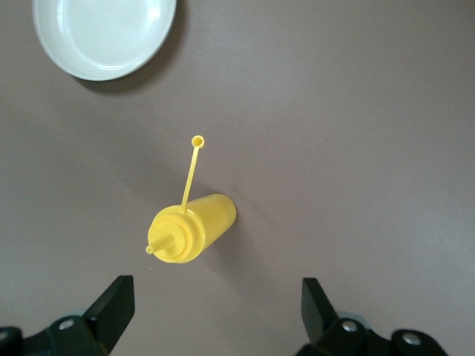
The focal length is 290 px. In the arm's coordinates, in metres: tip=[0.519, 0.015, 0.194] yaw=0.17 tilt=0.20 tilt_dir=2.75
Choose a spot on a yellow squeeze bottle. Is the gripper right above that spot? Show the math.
Yellow squeeze bottle: at (183, 229)
Where the gripper would land: (256, 225)
Gap right in the picture: about -0.040 m
Gap up in the picture: about 0.022 m
Picture right, in the arm's axes = (cos(yaw), sin(yaw)) = (cos(0.17), sin(0.17)) = (0.986, 0.169)
Picture up, in the arm's axes = (-sin(yaw), cos(yaw)) = (-0.169, 0.986)
Move = gap right * picture right + gap up * picture up = -0.040 * (0.986, 0.169) + 0.022 * (-0.169, 0.986) = (-0.043, 0.015) m
Target = tip + move = (0.519, 0.015) + (-0.043, 0.015) = (0.476, 0.030) m
Length of the move = sqrt((-0.043)^2 + 0.015^2) = 0.046 m
Lined up (within 0.02 m)? 0.046 >= 0.02, so no
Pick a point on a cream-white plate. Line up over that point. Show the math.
Cream-white plate: at (99, 40)
Where the gripper would land: (256, 225)
Gap right in the picture: about -0.208 m
Gap up in the picture: about 0.249 m
Picture right, in the arm's axes = (cos(yaw), sin(yaw)) = (cos(0.17), sin(0.17)) = (0.986, 0.169)
Picture up, in the arm's axes = (-sin(yaw), cos(yaw)) = (-0.169, 0.986)
Move = gap right * picture right + gap up * picture up = -0.208 * (0.986, 0.169) + 0.249 * (-0.169, 0.986) = (-0.247, 0.210) m
Target = tip + move = (0.519, 0.015) + (-0.247, 0.210) = (0.272, 0.225) m
Length of the move = sqrt((-0.247)^2 + 0.210^2) = 0.324 m
Lined up before the move (within 0.02 m)? 0.324 >= 0.02, so no
